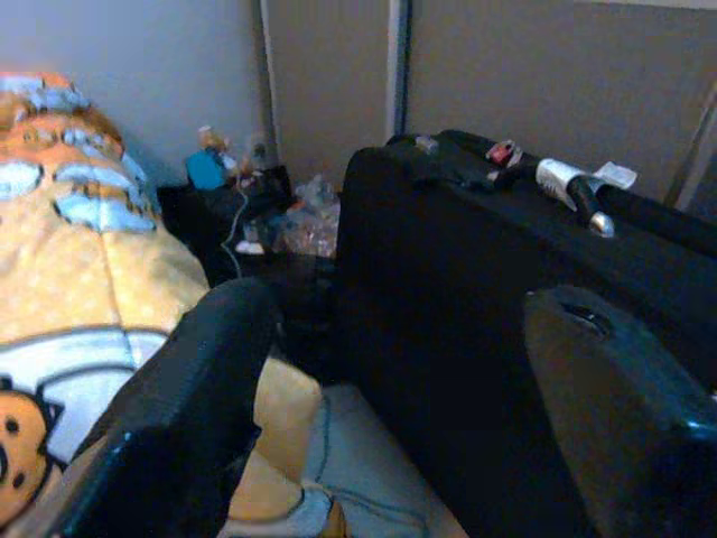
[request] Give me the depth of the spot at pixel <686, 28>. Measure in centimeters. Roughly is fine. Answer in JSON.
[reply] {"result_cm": 56}
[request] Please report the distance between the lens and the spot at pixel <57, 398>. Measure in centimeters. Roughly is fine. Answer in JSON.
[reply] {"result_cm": 32}
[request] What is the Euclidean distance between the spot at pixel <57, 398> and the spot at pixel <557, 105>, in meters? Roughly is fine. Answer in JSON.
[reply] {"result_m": 0.75}
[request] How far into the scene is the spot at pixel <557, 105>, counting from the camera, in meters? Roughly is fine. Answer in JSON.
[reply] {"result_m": 0.73}
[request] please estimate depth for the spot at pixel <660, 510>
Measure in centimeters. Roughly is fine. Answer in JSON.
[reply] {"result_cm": 6}
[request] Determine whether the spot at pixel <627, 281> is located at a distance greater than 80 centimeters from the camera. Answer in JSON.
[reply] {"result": false}
